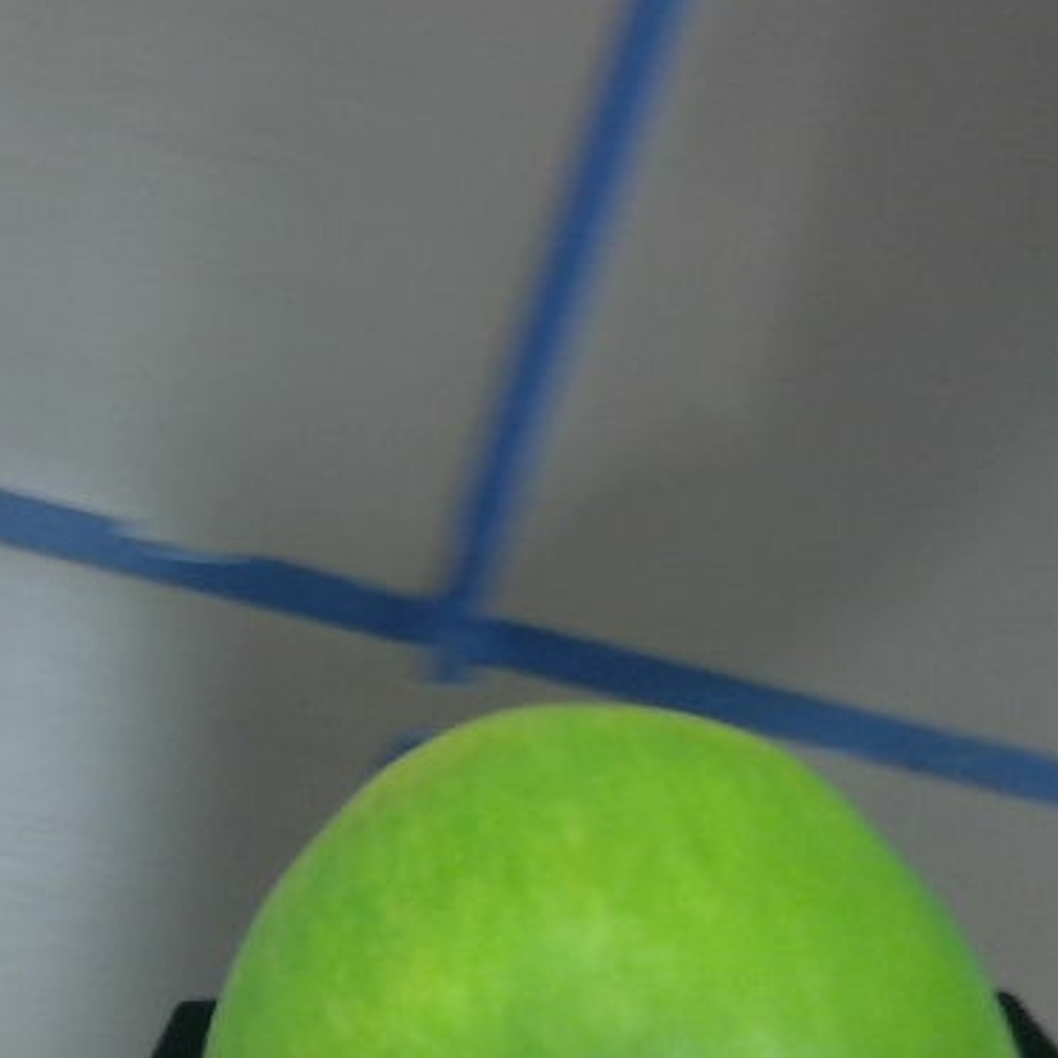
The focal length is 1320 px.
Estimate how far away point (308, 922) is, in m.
0.137
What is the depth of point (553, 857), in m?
0.132
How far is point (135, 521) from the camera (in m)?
0.238
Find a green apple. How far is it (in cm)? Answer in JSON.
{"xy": [595, 979], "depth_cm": 12.5}
